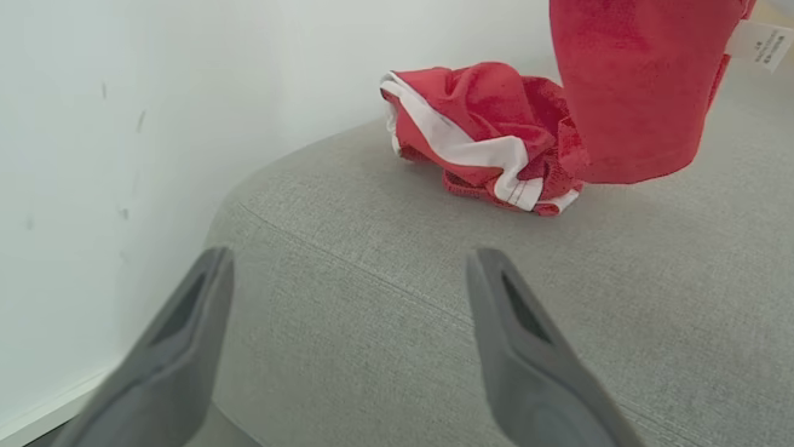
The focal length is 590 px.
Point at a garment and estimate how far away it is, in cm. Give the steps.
Location: (476, 119)
Endpoints: (478, 64), (482, 198)
Apparent size = sqrt((482 - 478)^2 + (198 - 64)^2) = 134 px
True size ≈ 10.8 cm
Depth = focal length * true size / apparent size = 590 * 10.8 / 134 = 47.6 cm
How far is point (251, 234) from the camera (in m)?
0.492
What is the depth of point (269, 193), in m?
0.507
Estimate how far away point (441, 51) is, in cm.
94.1
